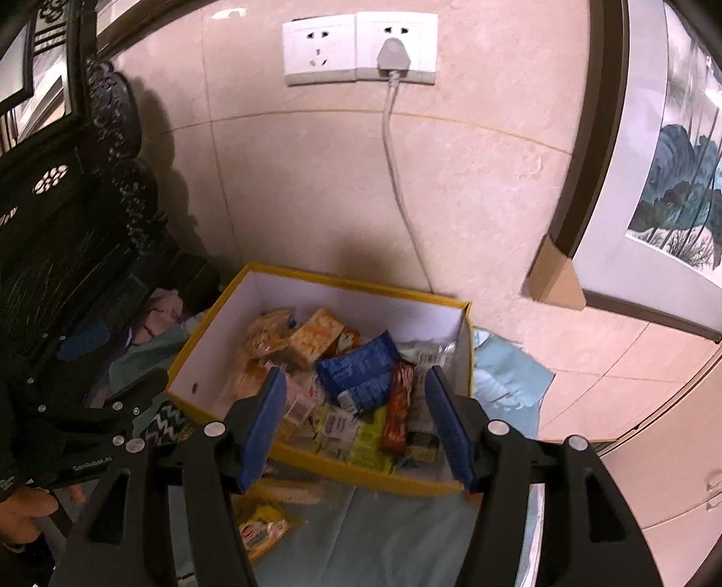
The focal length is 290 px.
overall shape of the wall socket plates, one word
square
How far from the camera would you say the red chocolate bar at (398, 405) is? Round it.
Approximately 0.31 metres.
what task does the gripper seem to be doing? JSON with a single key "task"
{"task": "picking or placing packaged snacks at an open box"}
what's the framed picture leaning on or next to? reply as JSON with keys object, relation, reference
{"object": "framed picture", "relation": "next to", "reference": "tiled wall"}
How far is point (398, 253) from me, looking through this camera? Round it.
About 0.40 metres.
